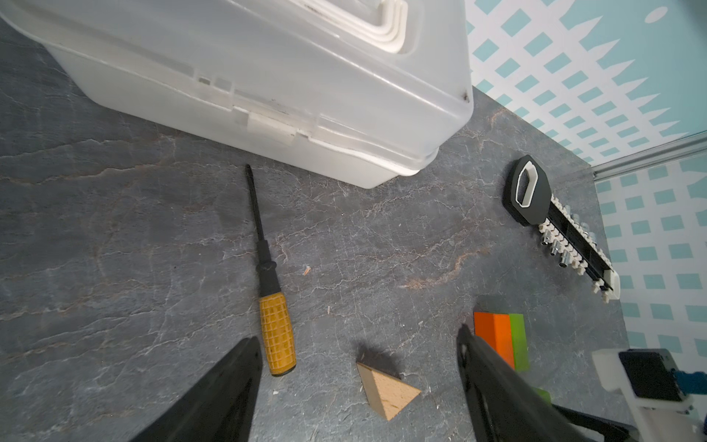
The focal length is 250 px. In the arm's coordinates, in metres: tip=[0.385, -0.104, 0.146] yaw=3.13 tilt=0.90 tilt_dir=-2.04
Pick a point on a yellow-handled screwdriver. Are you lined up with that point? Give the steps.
Yellow-handled screwdriver: pixel (273, 328)
Spot straight below the gripper: (286, 328)
Offset right in the picture ~ -0.009 m
Offset up in the picture ~ 0.000 m
Picture right, in the arm's axes = (cos(yaw), sin(yaw)) = (cos(3.13), sin(3.13)) = (-1.000, 0.012)
Picture up, in the arm's axes = (-sin(yaw), cos(yaw)) = (-0.012, -1.000)
Move = offset right * picture right + offset up * picture up = -0.009 * (-1.000, 0.012) + 0.000 * (-0.012, -1.000) = (0.009, 0.000) m
Target = tip + move = (0.385, -0.104) + (0.009, 0.000) = (0.394, -0.104) m
Length of the move = sqrt(0.009**2 + 0.000**2) = 0.009 m
Lined up (within 0.02 m)? 0.009 < 0.02, so yes
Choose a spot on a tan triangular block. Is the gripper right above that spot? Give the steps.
Tan triangular block: pixel (386, 386)
Spot straight below the gripper: (286, 328)
Offset right in the picture ~ 0.086 m
Offset up in the picture ~ -0.046 m
Picture right, in the arm's axes = (cos(yaw), sin(yaw)) = (cos(3.13), sin(3.13)) = (-1.000, 0.012)
Picture up, in the arm's axes = (-sin(yaw), cos(yaw)) = (-0.012, -1.000)
Move = offset right * picture right + offset up * picture up = 0.086 * (-1.000, 0.012) + (-0.046) * (-0.012, -1.000) = (-0.085, 0.047) m
Target = tip + move = (0.385, -0.104) + (-0.085, 0.047) = (0.300, -0.057) m
Length of the move = sqrt((-0.085)**2 + 0.047**2) = 0.097 m
Lined up (within 0.02 m)? 0.097 >= 0.02, so no
